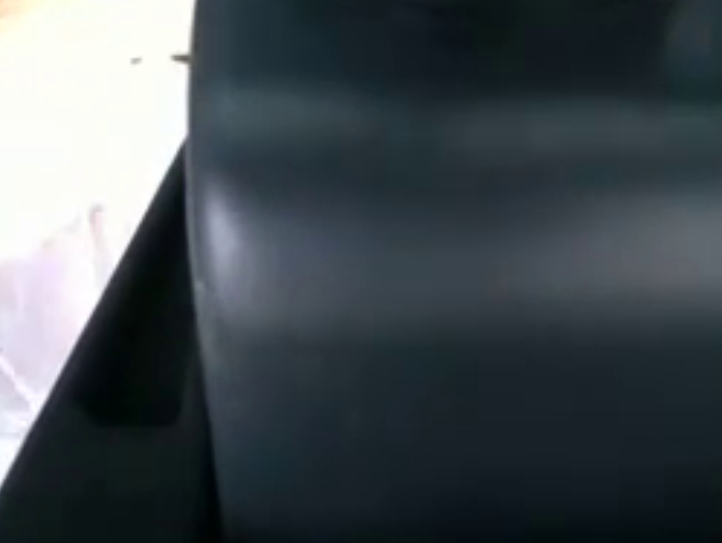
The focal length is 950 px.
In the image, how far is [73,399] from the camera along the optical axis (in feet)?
0.281

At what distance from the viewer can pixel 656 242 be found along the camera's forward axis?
0.057 meters

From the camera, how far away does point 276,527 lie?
71mm

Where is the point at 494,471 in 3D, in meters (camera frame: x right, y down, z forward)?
(0.009, 0.014, 0.067)

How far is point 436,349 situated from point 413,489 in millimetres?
13

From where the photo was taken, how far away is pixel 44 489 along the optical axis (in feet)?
0.261

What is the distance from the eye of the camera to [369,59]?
0.059 m

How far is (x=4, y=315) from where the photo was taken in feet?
1.733

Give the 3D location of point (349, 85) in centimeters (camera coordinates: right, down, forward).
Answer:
(-0.1, -1.1, 5.8)

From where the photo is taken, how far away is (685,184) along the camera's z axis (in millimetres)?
57

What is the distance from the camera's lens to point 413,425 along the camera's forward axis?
0.211ft

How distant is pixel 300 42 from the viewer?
0.059 meters

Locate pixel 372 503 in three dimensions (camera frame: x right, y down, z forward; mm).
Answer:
(1, 16, 70)
